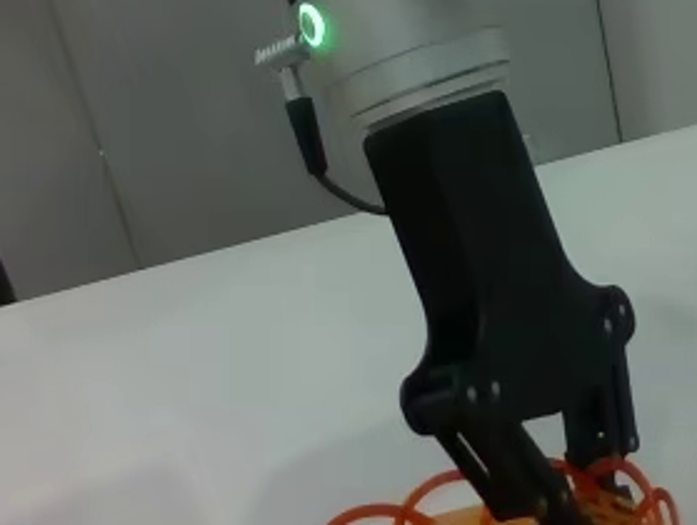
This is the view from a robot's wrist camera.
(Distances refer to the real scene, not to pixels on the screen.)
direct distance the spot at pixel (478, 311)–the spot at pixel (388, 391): 230 millimetres
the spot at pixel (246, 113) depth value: 1840 millimetres
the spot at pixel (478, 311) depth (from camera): 408 millimetres
